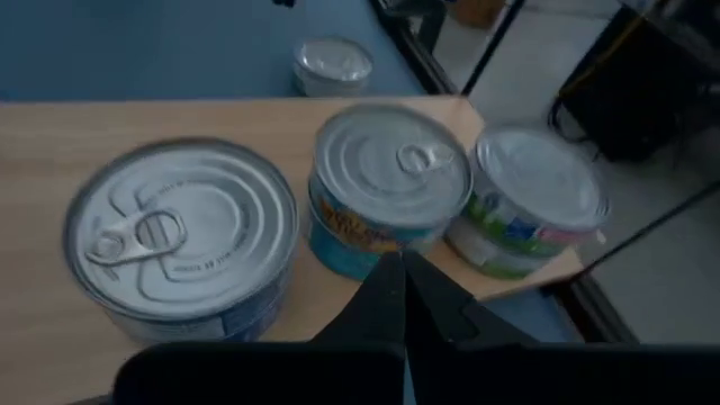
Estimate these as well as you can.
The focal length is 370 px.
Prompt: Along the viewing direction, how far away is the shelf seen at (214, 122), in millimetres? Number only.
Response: 270

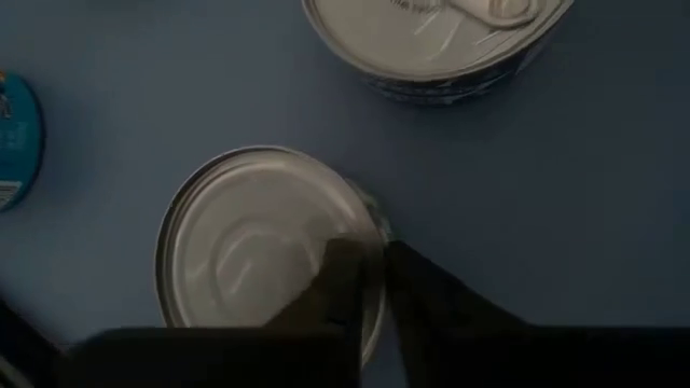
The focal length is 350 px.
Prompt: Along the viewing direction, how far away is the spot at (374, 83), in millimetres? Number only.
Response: 117

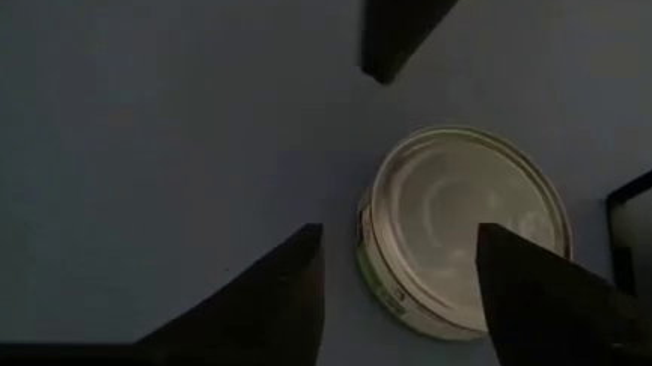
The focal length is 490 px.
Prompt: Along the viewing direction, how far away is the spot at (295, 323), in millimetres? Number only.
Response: 77

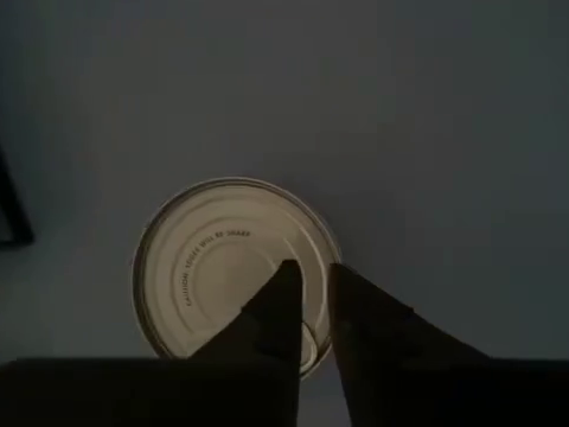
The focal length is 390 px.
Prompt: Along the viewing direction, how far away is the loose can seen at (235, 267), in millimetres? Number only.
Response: 148

